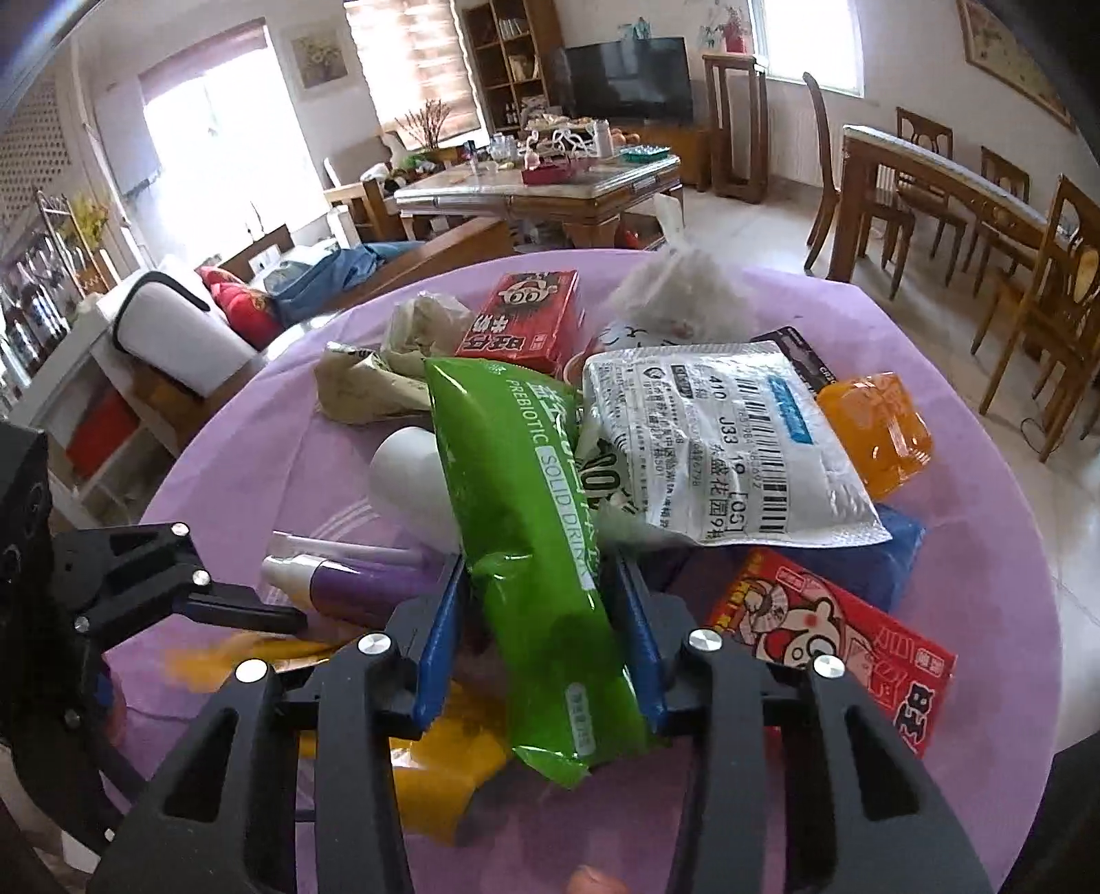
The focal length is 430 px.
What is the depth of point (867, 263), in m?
1.632
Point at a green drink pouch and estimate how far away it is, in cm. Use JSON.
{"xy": [506, 423], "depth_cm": 11.5}
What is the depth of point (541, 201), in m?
1.521
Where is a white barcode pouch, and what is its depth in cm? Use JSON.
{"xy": [705, 445], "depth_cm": 12.8}
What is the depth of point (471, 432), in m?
0.113
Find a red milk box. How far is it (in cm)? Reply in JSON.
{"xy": [781, 635], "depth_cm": 10.6}
